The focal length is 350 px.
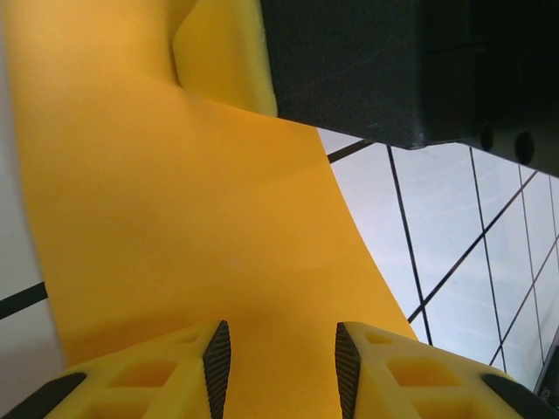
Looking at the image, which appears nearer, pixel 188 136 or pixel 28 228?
pixel 28 228

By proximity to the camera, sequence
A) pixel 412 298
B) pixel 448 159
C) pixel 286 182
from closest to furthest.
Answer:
pixel 286 182, pixel 412 298, pixel 448 159

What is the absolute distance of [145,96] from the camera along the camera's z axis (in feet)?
0.316

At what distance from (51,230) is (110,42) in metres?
0.051

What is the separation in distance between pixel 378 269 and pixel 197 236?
9.8 cm

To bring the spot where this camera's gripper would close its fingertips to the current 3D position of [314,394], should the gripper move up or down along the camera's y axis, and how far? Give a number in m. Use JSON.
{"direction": "down", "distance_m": 0.035}

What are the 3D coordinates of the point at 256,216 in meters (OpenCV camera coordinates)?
(-0.008, 0.002, 0.121)

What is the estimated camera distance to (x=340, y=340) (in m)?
0.089

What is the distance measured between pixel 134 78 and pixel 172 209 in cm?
3.8

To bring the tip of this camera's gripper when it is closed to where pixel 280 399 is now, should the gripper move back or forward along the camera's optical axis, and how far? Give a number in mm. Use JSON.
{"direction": "forward", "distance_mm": 28}

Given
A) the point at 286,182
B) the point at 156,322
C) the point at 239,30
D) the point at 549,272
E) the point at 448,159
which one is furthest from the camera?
the point at 549,272

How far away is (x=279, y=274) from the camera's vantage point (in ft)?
0.417

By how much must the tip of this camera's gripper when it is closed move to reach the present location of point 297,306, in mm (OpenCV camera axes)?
(6, 2, 37)

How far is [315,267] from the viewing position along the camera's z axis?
0.453ft

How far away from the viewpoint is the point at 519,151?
0.226ft

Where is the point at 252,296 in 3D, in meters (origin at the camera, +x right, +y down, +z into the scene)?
(-0.009, 0.029, 0.119)

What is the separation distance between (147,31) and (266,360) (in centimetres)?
11.0

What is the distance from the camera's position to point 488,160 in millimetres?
263

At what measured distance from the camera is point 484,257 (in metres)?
0.258

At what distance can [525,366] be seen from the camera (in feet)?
1.058

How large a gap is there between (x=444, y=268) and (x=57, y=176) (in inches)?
8.24

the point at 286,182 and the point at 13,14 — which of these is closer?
the point at 13,14

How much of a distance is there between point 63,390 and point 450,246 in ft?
0.719

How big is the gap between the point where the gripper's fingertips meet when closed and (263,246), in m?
0.037

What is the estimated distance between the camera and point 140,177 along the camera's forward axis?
9.6 centimetres

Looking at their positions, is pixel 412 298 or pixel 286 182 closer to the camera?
pixel 286 182

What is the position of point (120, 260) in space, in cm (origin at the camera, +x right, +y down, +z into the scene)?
(-4.2, 1.3, 9.2)
